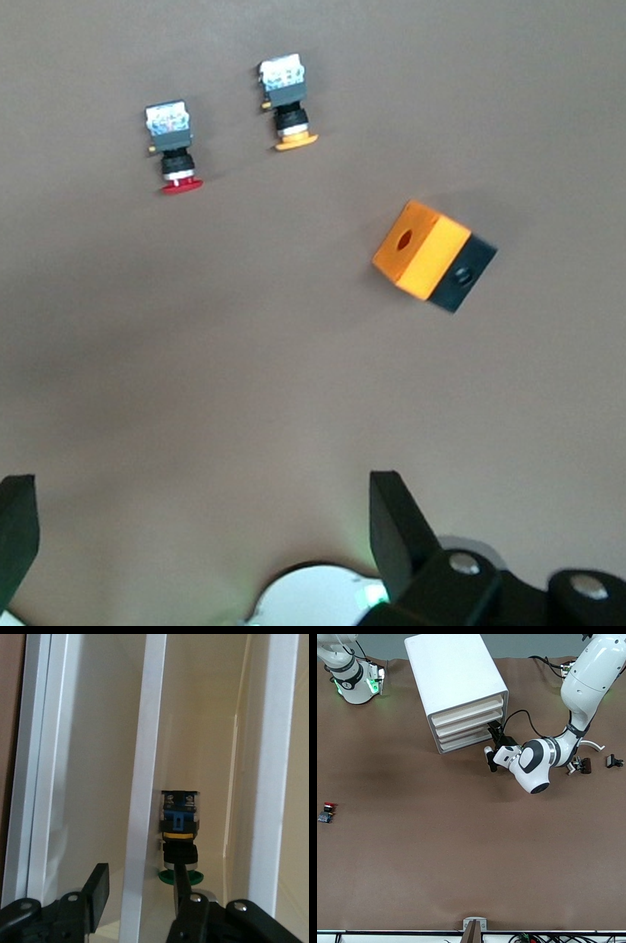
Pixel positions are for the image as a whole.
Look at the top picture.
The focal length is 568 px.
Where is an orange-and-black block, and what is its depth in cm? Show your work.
Position in the image: (433, 256)
Opposite edges: (390, 229), (473, 284)
Size in the image = √((473 − 390)² + (284 − 229)²) = 100 px
Physical size ≈ 9.3 cm
Depth = focal length × physical size / size in the image = 568 × 9.3 / 100 = 52.8 cm
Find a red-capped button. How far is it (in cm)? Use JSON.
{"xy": [174, 146], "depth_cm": 49.1}
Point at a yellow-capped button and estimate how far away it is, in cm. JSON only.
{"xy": [287, 102], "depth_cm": 48.9}
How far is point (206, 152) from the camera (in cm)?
52.3
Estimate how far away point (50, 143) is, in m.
0.508
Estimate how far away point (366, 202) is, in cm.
55.1
